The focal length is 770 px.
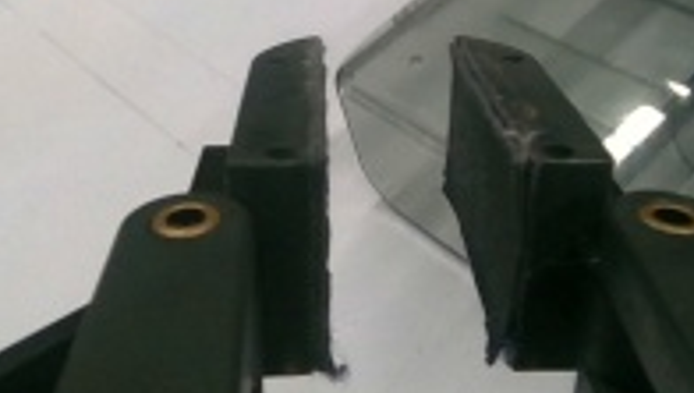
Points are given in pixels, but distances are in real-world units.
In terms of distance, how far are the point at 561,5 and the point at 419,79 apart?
3.23 inches

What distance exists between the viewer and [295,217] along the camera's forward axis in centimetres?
8.2

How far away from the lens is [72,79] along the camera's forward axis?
283 millimetres

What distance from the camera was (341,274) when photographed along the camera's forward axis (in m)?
0.211

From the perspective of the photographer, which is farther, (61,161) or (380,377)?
(61,161)

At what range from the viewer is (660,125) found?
0.222m

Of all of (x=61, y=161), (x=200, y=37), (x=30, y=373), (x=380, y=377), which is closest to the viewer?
(x=30, y=373)

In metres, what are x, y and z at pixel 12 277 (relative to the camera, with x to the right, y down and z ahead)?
(-0.098, 0.024, 0.225)

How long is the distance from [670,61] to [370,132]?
0.356ft

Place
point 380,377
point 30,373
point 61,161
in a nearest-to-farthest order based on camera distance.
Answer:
point 30,373
point 380,377
point 61,161

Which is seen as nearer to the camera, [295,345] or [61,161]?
[295,345]

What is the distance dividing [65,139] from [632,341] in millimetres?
227

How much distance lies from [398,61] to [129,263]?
0.138 m

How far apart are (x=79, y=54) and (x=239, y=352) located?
25.7 centimetres

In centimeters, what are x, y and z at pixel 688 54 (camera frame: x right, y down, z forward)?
(10.8, -4.5, 24.1)

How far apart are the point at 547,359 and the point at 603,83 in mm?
165

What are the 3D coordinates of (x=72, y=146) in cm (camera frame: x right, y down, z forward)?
(-9.3, -1.7, 25.8)

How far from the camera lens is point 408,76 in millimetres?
198

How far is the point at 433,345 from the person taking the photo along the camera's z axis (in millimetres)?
193

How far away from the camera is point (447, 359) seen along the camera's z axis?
0.624 ft

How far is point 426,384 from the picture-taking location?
187mm

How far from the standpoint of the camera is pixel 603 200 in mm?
83

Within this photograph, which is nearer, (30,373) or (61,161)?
(30,373)
